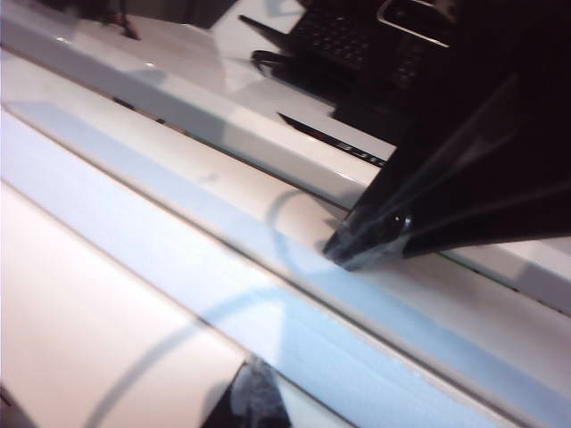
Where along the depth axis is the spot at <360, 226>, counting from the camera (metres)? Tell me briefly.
Roughly 0.098 m.
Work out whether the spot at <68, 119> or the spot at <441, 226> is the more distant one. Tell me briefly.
It's the spot at <68, 119>.
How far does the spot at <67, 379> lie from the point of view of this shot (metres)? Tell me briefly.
It's about 0.106 m away.
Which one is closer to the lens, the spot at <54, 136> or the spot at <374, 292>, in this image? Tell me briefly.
The spot at <374, 292> is closer.
